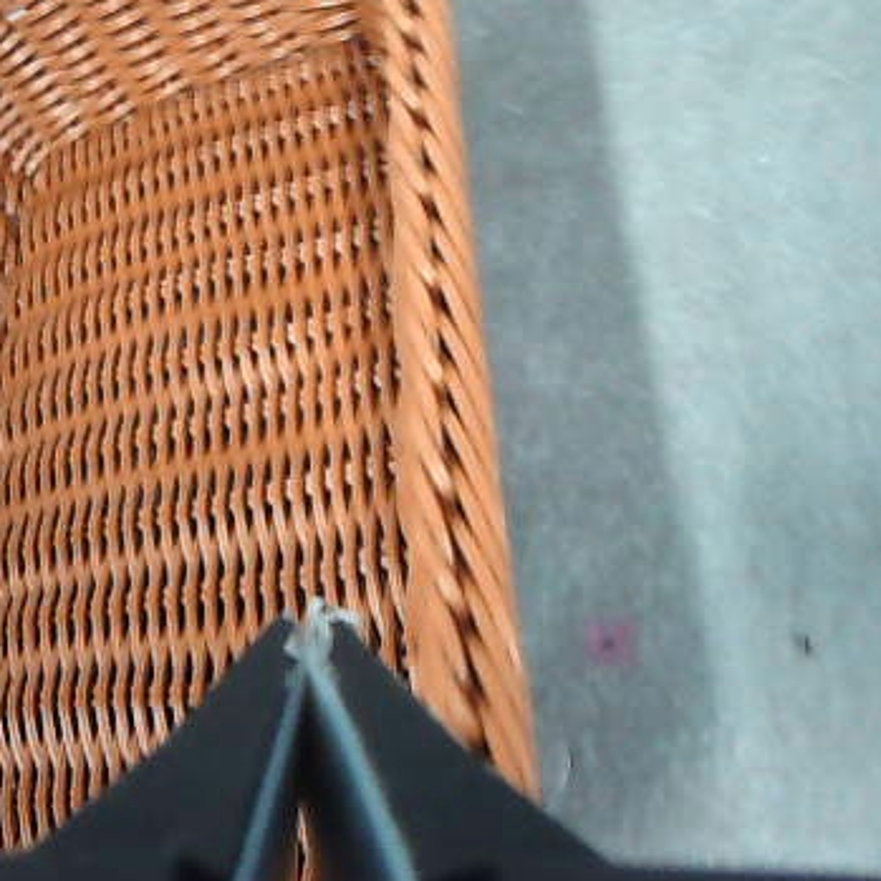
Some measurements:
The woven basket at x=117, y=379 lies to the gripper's left.
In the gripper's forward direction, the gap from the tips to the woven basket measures seventeen centimetres.
